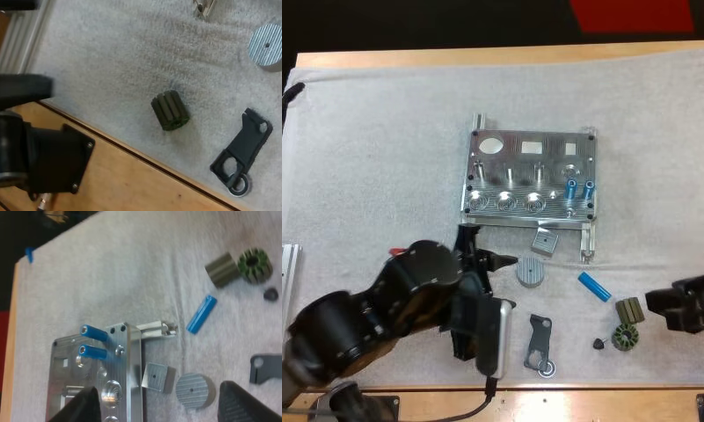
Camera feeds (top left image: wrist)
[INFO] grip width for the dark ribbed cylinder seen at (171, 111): 3.9 centimeters.
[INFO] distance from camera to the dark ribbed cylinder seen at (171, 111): 49.3 centimeters.
